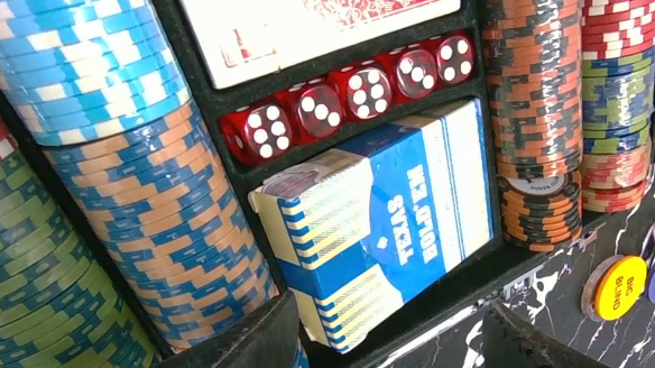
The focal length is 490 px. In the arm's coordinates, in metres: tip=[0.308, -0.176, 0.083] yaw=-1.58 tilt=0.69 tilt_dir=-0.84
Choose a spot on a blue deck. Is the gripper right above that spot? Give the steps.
Blue deck: pixel (387, 217)
Spot straight below the gripper: (347, 273)
Gap right in the image ≈ 0.019 m
Gap up in the image ≈ 0.015 m
Image right, in the arm's axes = (cos(yaw), sin(yaw)) = (cos(-1.58), sin(-1.58)) = (-0.009, -1.000)
Image up, in the arm's axes = (-sin(yaw), cos(yaw)) = (1.000, -0.009)
Move = gap right × image right + gap up × image up = 0.019 × (-0.009, -1.000) + 0.015 × (1.000, -0.009) = (0.015, -0.019) m
Goal = tip + move = (0.308, -0.176) + (0.015, -0.019) = (0.323, -0.195) m
Length of the move = √(0.015² + (-0.019)²) = 0.024 m
Lined up (within 0.02 m)? 0.024 ≥ 0.02, so no
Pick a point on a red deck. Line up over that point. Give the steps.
Red deck: pixel (310, 10)
Spot straight below the gripper: (347, 273)
Gap right in the image ≈ -0.003 m
Gap up in the image ≈ 0.083 m
Image right, in the arm's axes = (cos(yaw), sin(yaw)) = (cos(-1.58), sin(-1.58)) = (-0.009, -1.000)
Image up, in the arm's axes = (-sin(yaw), cos(yaw)) = (1.000, -0.009)
Move = gap right × image right + gap up × image up = -0.003 × (-0.009, -1.000) + 0.083 × (1.000, -0.009) = (0.083, 0.002) m
Goal = tip + move = (0.308, -0.176) + (0.083, 0.002) = (0.391, -0.174) m
Length of the move = √(0.083² + 0.002²) = 0.083 m
Lined up before moving (within 0.02 m)? 0.083 ≥ 0.02, so no
